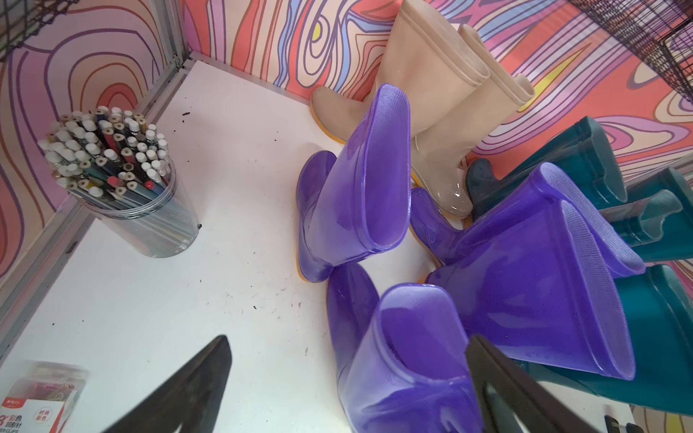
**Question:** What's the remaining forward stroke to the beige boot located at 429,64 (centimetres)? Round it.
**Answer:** 35

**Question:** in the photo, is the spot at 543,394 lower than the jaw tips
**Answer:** yes

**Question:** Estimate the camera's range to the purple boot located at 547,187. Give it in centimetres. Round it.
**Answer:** 30

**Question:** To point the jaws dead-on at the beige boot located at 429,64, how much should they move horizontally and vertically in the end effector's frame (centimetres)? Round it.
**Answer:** right by 12, then up by 11

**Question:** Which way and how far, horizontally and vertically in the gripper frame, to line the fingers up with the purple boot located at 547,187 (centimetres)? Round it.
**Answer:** right by 25, then down by 2

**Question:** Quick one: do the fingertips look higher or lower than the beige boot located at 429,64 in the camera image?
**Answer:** lower

